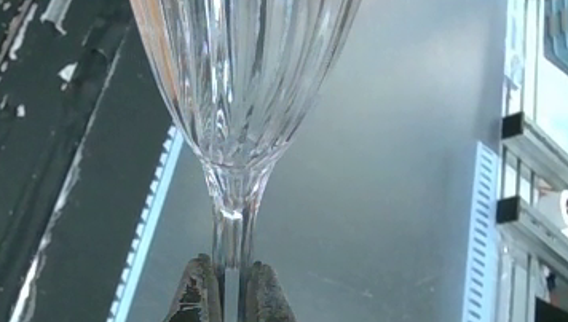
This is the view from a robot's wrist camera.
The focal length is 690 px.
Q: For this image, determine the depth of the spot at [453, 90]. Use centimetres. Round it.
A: About 75 centimetres
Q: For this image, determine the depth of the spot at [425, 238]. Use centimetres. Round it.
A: About 65 centimetres
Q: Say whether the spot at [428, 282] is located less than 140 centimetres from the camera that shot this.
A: Yes
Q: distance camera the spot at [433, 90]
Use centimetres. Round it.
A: About 72 centimetres
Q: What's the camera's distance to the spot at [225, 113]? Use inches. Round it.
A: About 4 inches
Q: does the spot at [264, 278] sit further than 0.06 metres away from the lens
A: Yes
